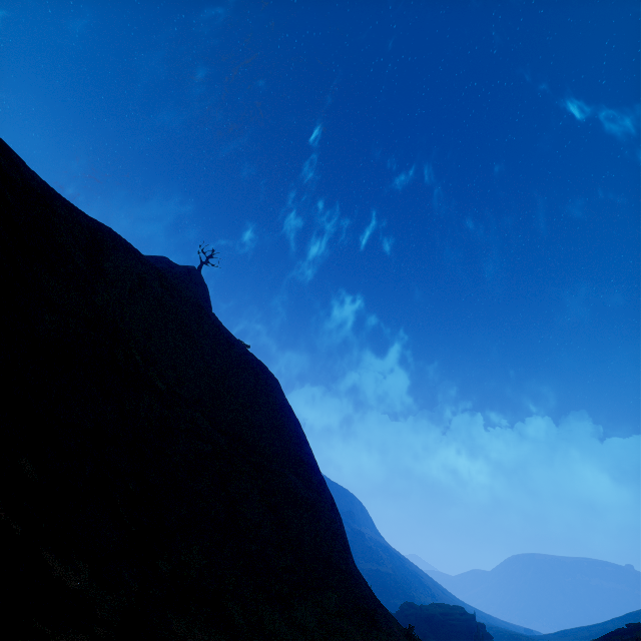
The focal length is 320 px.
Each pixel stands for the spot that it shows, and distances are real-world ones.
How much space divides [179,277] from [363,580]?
22.8m

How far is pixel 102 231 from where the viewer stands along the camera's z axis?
10.5m

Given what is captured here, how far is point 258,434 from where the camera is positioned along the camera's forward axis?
16.6m

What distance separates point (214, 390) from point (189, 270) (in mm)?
14347

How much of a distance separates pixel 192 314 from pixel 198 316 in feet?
1.90

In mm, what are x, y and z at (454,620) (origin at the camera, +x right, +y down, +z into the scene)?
(21185, 47528, 50781)

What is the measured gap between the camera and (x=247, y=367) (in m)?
19.7

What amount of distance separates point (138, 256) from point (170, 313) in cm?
276

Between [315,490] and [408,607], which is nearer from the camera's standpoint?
[315,490]

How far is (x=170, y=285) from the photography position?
1577 centimetres

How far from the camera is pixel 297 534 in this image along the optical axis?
12.3 meters

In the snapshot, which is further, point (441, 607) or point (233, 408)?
point (441, 607)

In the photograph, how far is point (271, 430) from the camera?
1750 cm

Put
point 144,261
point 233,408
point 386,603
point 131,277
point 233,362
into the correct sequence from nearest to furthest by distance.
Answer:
point 131,277 < point 144,261 < point 233,408 < point 233,362 < point 386,603

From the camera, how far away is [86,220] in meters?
9.63

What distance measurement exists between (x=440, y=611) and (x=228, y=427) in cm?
6065

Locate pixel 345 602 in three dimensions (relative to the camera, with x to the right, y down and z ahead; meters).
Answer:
(0.78, 8.99, 10.22)

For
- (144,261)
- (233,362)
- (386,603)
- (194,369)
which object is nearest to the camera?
(144,261)

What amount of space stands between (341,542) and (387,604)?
285 feet

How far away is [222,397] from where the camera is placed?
55.4 feet

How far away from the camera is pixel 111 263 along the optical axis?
10.5 m

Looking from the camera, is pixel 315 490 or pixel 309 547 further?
pixel 315 490

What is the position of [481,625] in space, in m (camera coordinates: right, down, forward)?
(26.63, 50.52, 53.09)
